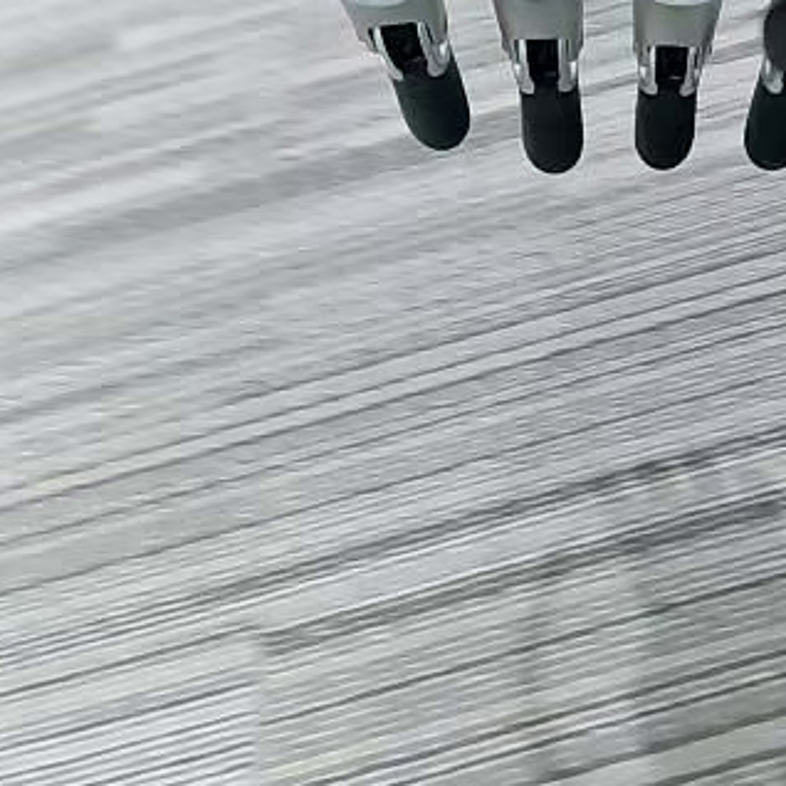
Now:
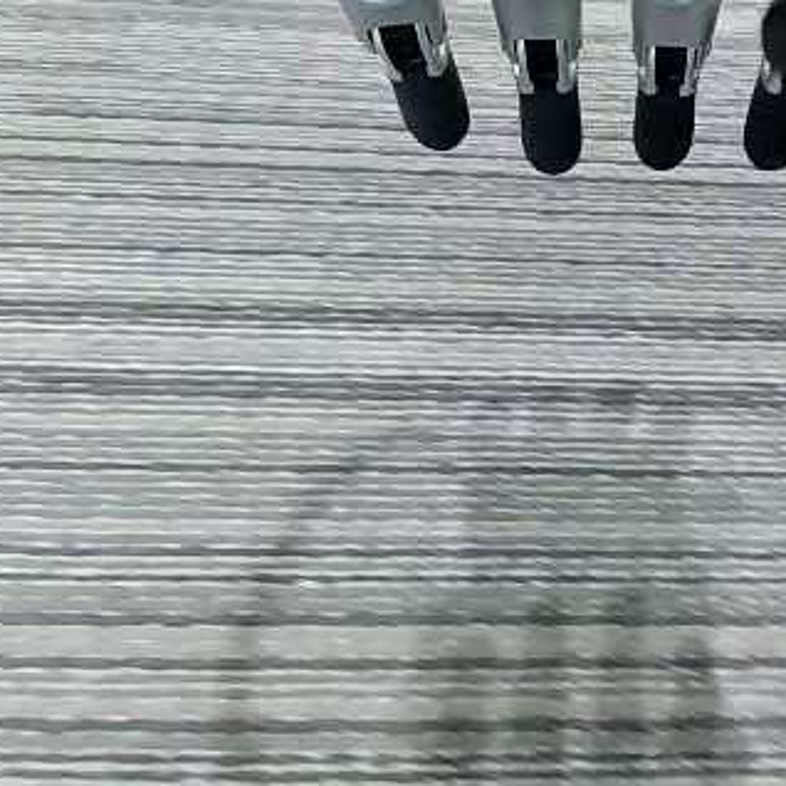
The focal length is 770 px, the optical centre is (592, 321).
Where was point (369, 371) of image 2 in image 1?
[579, 543]
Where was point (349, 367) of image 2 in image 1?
[562, 543]
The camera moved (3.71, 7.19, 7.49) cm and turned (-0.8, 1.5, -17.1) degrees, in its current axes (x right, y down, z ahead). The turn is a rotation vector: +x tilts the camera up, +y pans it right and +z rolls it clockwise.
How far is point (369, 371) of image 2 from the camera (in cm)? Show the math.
In image 1: (579, 543)
Lens distortion: small
With the camera's turn undone = (579, 543) rotated by (0.8, -1.5, 17.1) degrees = (496, 515)
Disparity in y = 515 − 371 = 144 px
Pixels from centre = 515 − 321 = 194 px
Depth = (focal length × move down − pixels from centre × move ahead) / disparity = (770 × 7.19 − 194 × 7.49) / 144 = (5536.3 − 1453.06) / 144 = 4083.24 / 144 = 28.4 cm
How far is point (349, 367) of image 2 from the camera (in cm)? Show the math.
In image 1: (562, 543)
Lens distortion: small
With the camera's turn undone = (562, 543) rotated by (0.8, -1.5, 17.1) degrees = (480, 511)
Disparity in y = 511 − 367 = 144 px
Pixels from centre = 511 − 321 = 190 px
Depth = (focal length × move down − pixels from centre × move ahead) / disparity = (770 × 7.19 − 190 × 7.49) / 144 = (5536.3 − 1423.1) / 144 = 4113.2 / 144 = 28.6 cm
